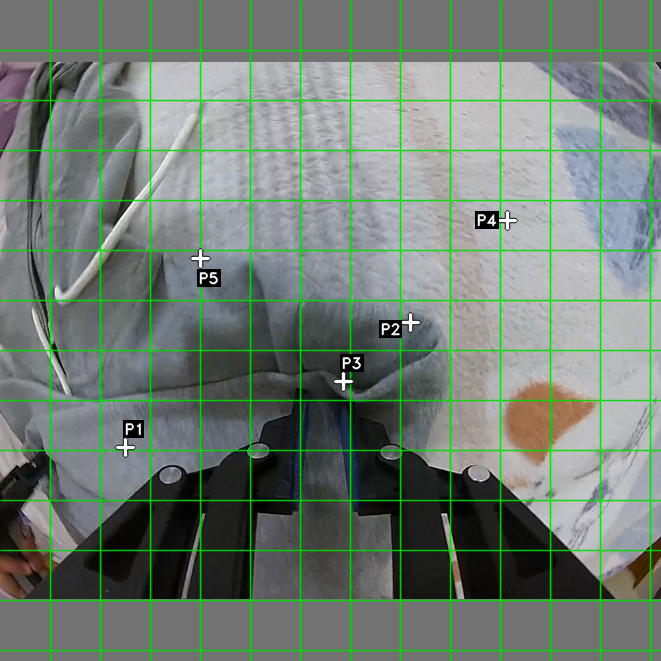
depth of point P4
Roughly 93 millimeters from the viewpoint.
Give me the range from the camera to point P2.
97 millimeters, roughly.
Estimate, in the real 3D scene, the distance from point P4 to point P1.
Around 225 millimeters.
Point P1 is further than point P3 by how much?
Depth difference is 21 millimeters.
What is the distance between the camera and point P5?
Roughly 109 millimeters.
